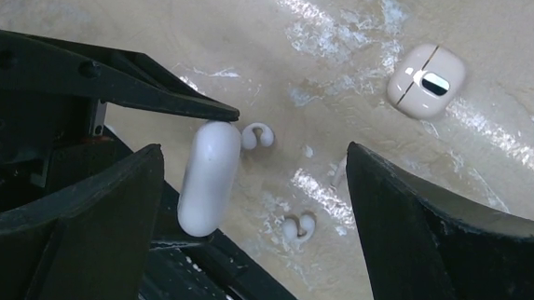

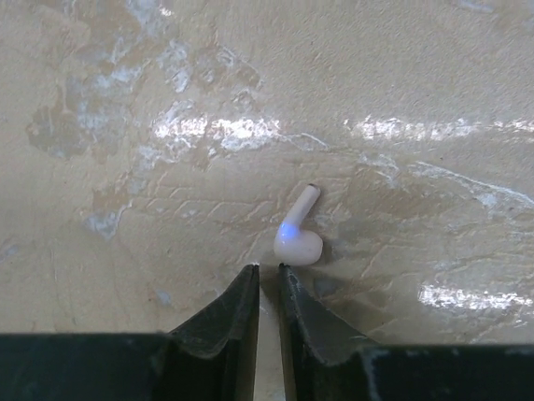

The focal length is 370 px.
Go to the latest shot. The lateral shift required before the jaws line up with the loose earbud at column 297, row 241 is 12 millimetres to the right.
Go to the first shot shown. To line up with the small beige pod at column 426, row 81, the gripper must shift right.
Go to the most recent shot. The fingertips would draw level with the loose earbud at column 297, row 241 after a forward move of 8 millimetres.
